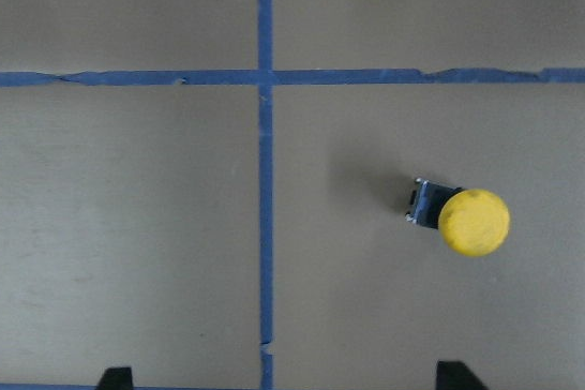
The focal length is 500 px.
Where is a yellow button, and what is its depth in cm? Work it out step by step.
Location: (474, 220)
Edge pixels: (450, 246), (499, 197)
Size in the image = sqrt((499 - 450)**2 + (246 - 197)**2) = 69 px
Actual size ~ 3.9 cm
Depth = focal length * actual size / size in the image = 500 * 3.9 / 69 = 28.3 cm
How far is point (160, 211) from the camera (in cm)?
36.8
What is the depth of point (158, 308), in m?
0.38
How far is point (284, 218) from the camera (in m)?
0.36
